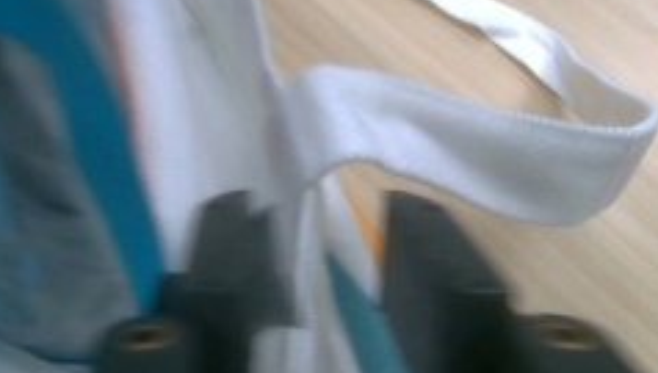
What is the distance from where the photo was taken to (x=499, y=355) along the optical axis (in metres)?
0.07

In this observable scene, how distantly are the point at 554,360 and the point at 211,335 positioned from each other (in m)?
0.04

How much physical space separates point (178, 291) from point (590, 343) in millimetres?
49

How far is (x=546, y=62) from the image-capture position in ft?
0.91

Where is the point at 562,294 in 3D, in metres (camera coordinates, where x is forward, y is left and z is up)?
(0.218, -0.080, -0.038)

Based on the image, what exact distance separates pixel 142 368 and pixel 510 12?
0.876 ft

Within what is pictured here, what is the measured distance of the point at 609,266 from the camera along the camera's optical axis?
0.743 feet

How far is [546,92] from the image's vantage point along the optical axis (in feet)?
0.89

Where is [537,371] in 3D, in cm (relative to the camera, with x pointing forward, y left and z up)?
(6.6, -2.2, -2.0)

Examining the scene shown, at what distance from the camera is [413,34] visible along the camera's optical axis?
0.910ft

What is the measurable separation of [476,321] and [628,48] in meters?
0.25

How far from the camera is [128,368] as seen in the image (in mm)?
62

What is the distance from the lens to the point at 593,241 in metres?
0.23

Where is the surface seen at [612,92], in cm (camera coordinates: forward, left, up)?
(25.8, -11.4, 3.8)

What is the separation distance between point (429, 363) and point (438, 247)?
0.02 meters

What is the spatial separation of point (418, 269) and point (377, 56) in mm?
192

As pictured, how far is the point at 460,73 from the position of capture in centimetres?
26.8

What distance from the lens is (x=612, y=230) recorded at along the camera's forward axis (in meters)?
0.23
